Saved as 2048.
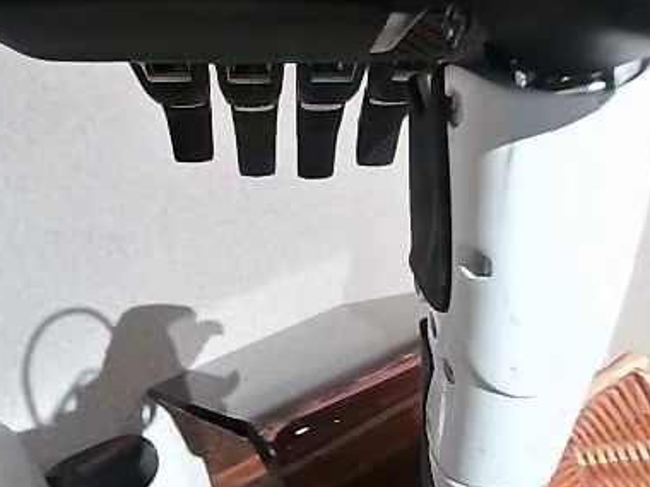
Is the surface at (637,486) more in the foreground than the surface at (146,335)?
yes
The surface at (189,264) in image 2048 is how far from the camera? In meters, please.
0.624 m
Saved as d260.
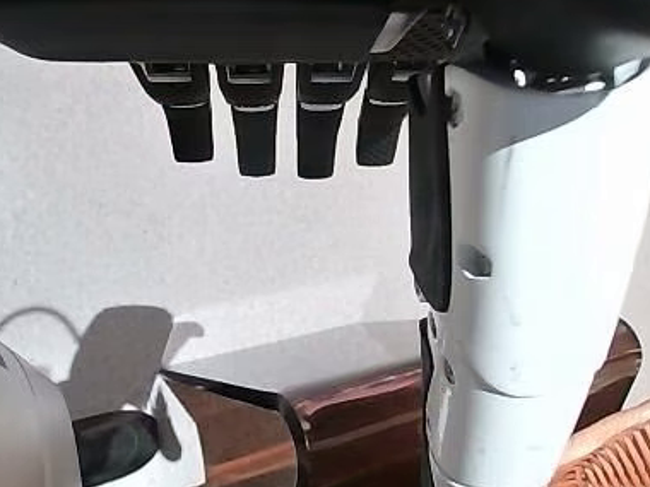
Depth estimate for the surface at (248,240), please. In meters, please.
0.657 m
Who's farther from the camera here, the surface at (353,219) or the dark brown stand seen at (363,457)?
the surface at (353,219)
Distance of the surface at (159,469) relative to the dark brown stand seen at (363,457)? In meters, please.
0.321 m
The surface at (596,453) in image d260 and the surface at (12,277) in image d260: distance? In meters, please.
0.525 m
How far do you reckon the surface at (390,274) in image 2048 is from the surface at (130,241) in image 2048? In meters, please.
0.319 m
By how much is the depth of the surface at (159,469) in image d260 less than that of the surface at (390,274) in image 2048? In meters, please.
0.167 m
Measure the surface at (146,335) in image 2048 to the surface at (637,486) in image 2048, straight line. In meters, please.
0.444 m
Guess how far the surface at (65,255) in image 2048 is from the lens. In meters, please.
0.581 m
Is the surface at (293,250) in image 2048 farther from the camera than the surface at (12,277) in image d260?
yes
